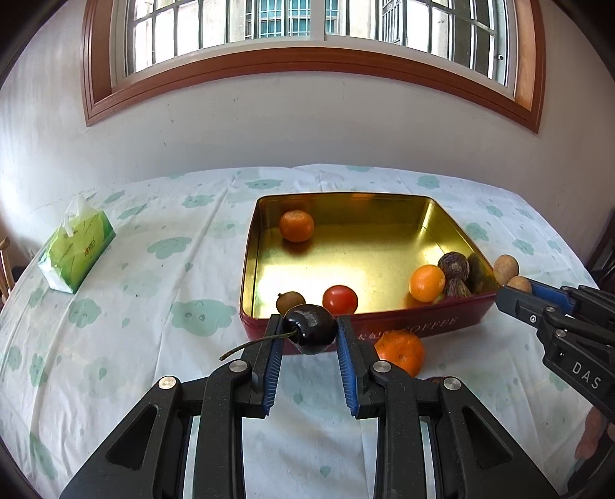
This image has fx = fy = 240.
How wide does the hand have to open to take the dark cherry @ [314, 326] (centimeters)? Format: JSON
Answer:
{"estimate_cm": 2.6}
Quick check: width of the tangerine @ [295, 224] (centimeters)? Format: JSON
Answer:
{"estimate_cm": 4.1}
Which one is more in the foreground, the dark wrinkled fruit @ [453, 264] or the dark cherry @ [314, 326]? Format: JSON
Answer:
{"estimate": "dark cherry"}
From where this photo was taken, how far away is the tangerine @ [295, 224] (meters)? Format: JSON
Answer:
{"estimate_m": 0.270}
